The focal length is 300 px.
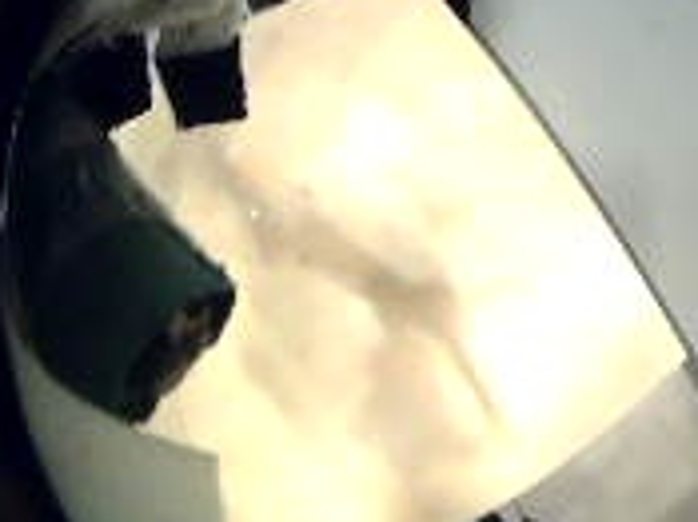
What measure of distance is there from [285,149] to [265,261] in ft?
0.407

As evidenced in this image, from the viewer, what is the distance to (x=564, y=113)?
0.758 m

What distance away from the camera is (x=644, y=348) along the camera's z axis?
178 mm

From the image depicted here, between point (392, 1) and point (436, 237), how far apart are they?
1.279ft

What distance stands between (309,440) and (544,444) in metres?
0.216

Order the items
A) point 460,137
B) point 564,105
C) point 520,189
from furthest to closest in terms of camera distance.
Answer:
point 564,105, point 460,137, point 520,189

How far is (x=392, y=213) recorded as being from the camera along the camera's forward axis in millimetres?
297

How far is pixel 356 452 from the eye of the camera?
10.37 inches

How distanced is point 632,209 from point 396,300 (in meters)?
0.858

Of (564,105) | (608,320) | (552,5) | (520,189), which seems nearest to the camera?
(608,320)

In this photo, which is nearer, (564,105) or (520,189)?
(520,189)

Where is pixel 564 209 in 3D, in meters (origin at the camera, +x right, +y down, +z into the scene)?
(0.201, -0.053, 0.237)

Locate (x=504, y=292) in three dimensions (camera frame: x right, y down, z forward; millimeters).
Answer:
(133, 30, 243)

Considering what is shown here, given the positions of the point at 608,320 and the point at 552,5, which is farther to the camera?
the point at 552,5

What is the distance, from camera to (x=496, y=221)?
0.260 meters

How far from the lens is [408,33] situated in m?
0.359

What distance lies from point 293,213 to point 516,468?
32.2 cm

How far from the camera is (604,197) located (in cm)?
72.4

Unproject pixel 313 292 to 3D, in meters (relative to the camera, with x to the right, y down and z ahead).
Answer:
(-0.034, 0.029, 0.307)

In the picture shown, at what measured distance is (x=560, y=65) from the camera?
67.2 centimetres

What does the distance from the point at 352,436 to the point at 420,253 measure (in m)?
0.178

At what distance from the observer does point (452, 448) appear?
233mm

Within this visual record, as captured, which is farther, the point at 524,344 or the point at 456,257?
the point at 456,257
